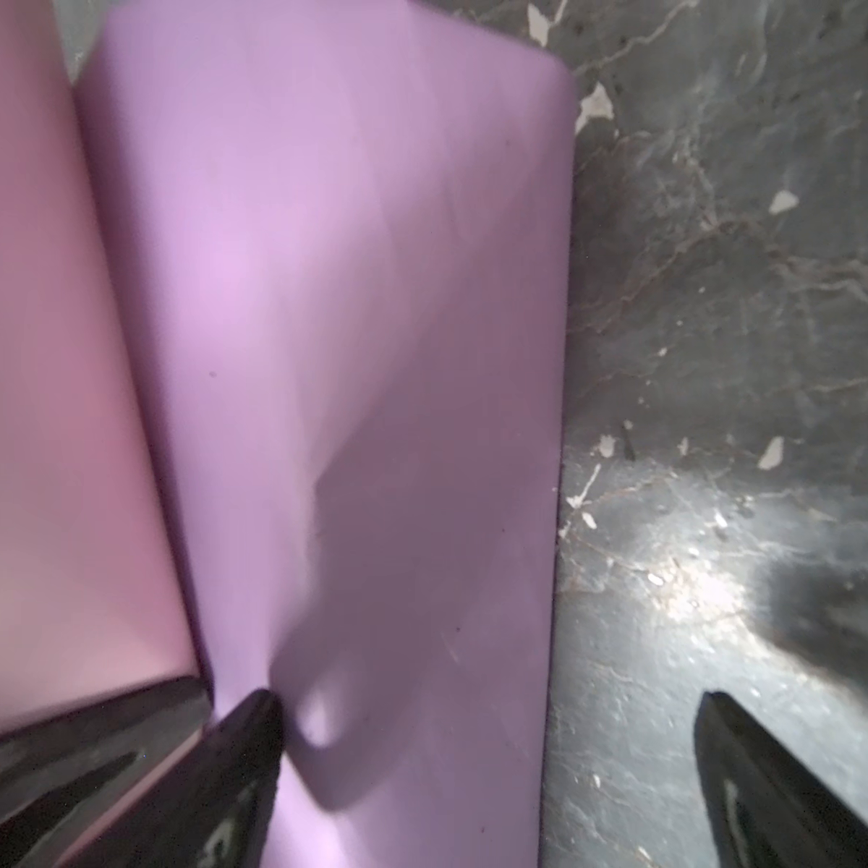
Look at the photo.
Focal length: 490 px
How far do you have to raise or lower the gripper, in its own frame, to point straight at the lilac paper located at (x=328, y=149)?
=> 90 millimeters up
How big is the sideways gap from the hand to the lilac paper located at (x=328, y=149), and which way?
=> 22 millimeters left
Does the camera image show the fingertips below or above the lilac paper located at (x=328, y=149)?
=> below
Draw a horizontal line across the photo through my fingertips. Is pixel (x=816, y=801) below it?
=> yes
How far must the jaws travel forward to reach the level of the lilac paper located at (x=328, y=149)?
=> 17 millimeters
